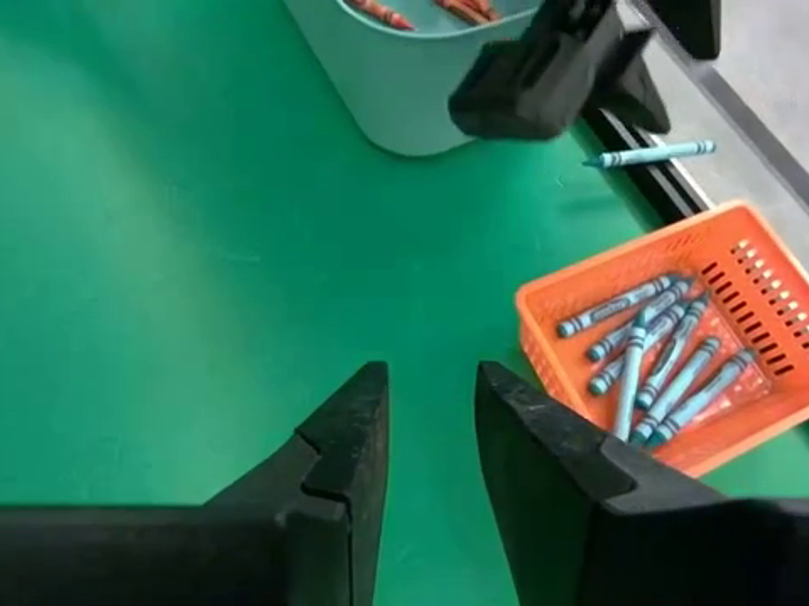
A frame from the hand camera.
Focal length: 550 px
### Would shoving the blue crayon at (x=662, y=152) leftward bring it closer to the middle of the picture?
Yes

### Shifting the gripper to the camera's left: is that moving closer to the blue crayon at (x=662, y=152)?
No

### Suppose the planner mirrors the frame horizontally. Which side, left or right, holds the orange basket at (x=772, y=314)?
Left

